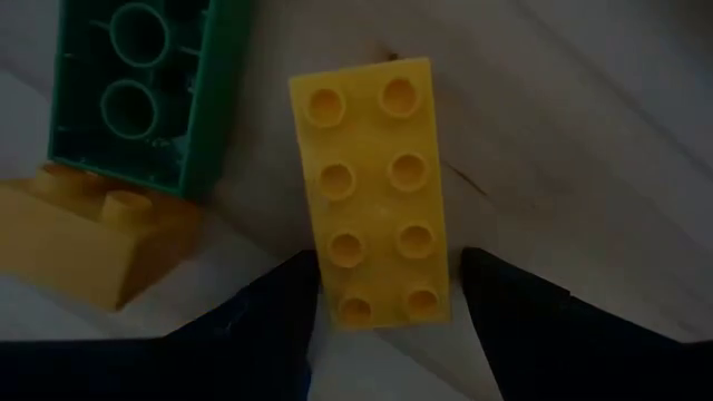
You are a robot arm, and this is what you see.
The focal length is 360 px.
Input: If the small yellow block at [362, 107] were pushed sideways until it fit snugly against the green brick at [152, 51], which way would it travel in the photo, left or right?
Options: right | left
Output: left
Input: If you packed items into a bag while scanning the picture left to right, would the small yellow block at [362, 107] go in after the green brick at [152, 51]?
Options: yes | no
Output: yes
